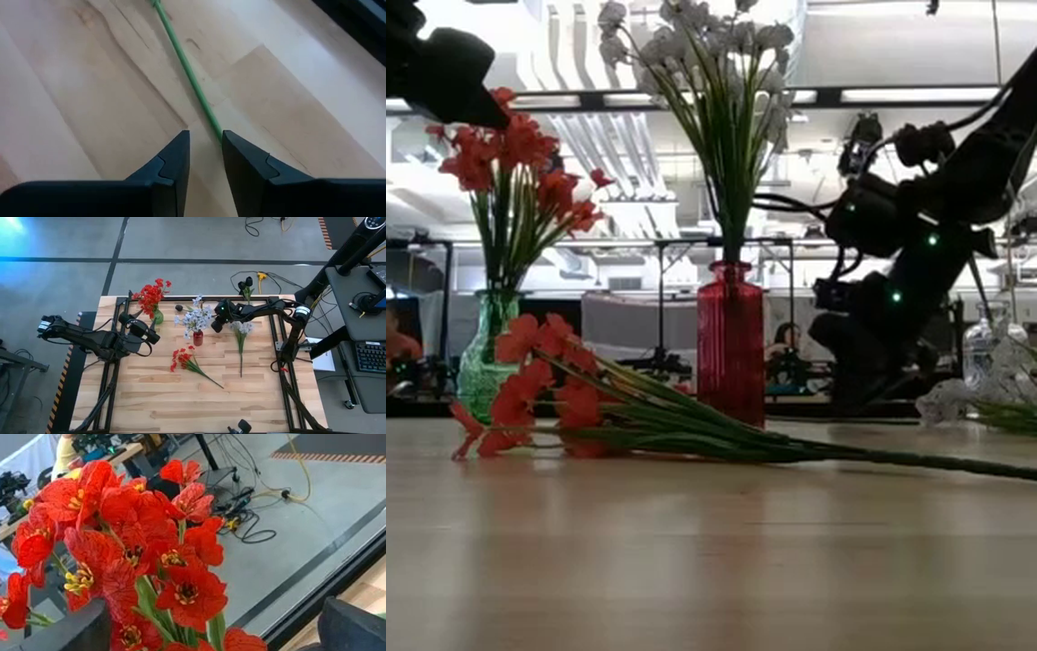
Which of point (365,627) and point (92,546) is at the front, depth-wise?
Point (365,627).
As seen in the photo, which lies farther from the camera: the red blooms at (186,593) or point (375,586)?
Point (375,586).
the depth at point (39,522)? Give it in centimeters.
14 cm.
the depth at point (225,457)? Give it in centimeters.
386 cm.
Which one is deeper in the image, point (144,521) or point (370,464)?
Point (370,464).
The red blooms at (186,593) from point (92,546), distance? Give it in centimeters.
4 cm.
